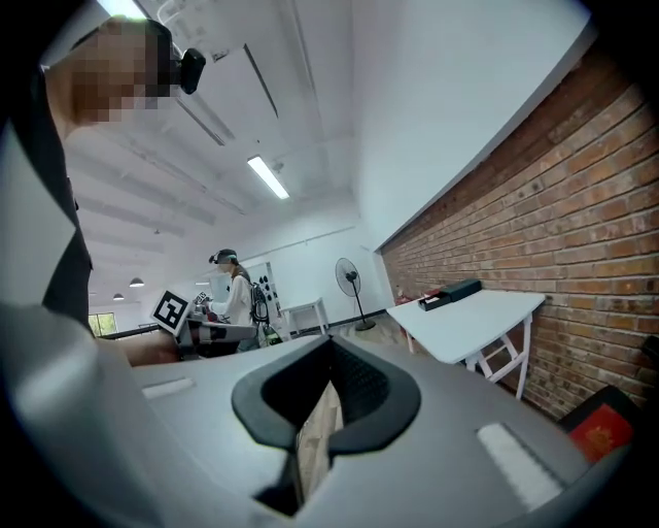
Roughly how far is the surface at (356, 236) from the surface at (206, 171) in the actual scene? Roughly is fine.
333 centimetres
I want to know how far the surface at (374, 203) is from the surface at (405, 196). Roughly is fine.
102 centimetres
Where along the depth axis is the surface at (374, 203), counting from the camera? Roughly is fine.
224 centimetres
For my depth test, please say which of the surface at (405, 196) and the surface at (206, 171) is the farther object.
The surface at (206, 171)
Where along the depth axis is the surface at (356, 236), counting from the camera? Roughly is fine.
355 centimetres
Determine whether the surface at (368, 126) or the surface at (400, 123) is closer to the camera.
The surface at (400, 123)
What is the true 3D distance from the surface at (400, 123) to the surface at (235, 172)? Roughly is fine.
289 centimetres
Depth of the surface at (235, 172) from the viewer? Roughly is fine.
243 centimetres
